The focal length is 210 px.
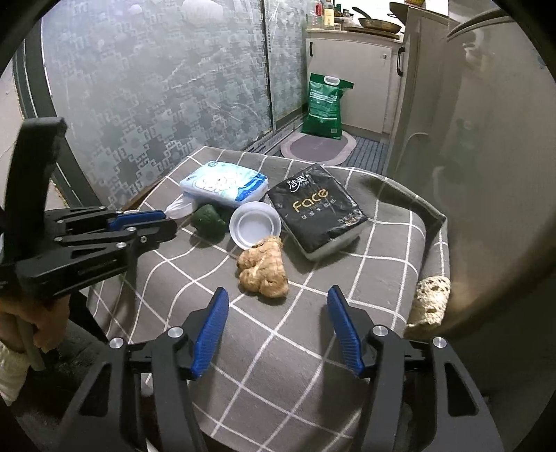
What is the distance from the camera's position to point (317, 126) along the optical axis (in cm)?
120.0

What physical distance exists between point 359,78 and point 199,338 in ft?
4.65

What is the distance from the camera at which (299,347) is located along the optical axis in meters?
0.10

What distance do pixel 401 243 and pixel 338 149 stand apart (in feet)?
3.73

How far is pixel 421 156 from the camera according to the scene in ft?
1.26

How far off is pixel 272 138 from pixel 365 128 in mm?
644

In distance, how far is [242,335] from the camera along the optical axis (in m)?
0.11

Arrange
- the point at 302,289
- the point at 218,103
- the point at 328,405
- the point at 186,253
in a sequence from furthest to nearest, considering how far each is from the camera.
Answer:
the point at 218,103
the point at 186,253
the point at 302,289
the point at 328,405

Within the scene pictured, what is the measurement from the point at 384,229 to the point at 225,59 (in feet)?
2.65

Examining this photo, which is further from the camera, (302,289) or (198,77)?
(198,77)

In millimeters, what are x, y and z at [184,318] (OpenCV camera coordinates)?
(-58, 53, 118)

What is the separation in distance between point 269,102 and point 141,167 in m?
0.72

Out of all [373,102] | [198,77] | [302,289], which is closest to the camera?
[302,289]

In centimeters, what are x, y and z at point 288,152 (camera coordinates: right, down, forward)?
(6.4, -45.3, 111.8)

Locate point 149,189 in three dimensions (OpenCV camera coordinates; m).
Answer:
(-0.152, -0.054, 0.218)

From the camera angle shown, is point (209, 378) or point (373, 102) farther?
point (373, 102)

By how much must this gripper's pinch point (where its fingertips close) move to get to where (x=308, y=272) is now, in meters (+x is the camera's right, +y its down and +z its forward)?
(0.021, -0.010, 0.020)

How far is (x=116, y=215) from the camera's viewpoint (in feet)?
0.50

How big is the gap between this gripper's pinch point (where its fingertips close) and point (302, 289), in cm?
1.9

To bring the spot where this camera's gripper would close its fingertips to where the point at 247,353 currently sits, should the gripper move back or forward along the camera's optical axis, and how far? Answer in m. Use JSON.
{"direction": "back", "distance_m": 0.027}

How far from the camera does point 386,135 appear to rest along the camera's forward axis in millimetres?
1149

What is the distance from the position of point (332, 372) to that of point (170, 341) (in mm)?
81

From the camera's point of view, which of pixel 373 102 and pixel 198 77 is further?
pixel 373 102

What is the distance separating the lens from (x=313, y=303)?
129 mm

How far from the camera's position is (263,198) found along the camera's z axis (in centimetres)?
20.5

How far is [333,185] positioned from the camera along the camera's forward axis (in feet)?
0.55

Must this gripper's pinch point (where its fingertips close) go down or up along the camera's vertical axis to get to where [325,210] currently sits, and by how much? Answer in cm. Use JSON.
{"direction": "up", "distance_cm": 5.4}
